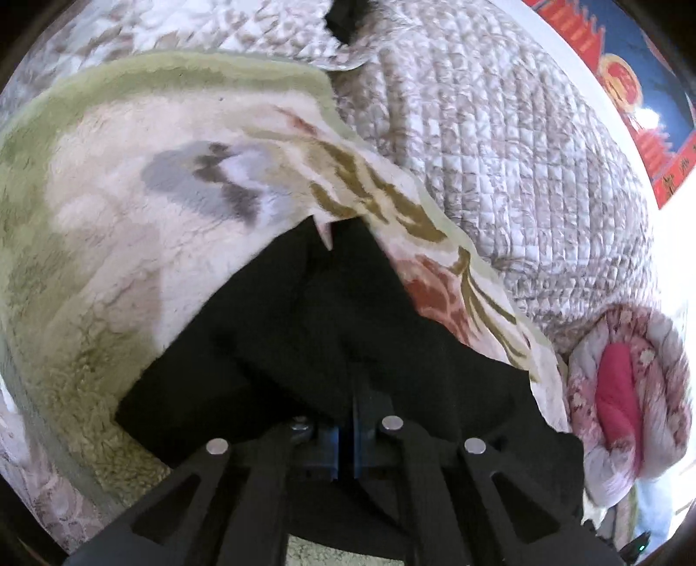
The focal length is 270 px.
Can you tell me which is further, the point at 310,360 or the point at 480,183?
the point at 480,183

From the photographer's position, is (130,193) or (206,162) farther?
(206,162)

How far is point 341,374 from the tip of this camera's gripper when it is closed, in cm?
2.1

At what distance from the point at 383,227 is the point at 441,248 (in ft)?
0.393

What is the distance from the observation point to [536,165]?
0.375 m

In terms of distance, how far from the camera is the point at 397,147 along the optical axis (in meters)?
0.401

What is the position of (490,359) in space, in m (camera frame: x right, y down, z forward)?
(0.152, 0.063, 0.244)

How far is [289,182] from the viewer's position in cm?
15.9

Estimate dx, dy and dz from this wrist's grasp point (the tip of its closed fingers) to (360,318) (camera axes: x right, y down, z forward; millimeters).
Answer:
(9, -25, 9)

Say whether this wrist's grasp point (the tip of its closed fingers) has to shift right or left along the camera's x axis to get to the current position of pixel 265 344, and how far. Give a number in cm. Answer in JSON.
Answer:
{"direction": "left", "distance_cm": 3.3}

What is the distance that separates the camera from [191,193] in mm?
111

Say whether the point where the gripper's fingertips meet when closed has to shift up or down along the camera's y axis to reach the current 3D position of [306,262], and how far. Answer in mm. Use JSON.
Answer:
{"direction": "up", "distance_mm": 55}

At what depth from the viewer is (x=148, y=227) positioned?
0.091m

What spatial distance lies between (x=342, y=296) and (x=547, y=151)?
536 mm

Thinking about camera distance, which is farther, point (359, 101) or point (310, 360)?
point (359, 101)

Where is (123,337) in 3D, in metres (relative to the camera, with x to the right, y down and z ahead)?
(-0.078, 0.013, 0.071)

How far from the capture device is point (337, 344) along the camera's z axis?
124 millimetres

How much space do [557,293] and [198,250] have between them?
2.219 ft

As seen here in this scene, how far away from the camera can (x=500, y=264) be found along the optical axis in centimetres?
47.3

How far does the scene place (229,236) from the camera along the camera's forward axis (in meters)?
0.114

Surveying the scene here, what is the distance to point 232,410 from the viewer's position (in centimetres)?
9.1

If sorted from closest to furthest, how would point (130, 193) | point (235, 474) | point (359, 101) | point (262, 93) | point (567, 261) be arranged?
point (235, 474)
point (130, 193)
point (262, 93)
point (359, 101)
point (567, 261)

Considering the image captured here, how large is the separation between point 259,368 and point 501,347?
1.095 ft

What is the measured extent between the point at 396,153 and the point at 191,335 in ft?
1.444

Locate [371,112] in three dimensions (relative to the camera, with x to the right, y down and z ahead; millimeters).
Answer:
(47, -321, 377)

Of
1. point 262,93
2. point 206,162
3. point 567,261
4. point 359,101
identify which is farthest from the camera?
point 567,261

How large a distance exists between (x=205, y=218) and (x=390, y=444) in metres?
0.118
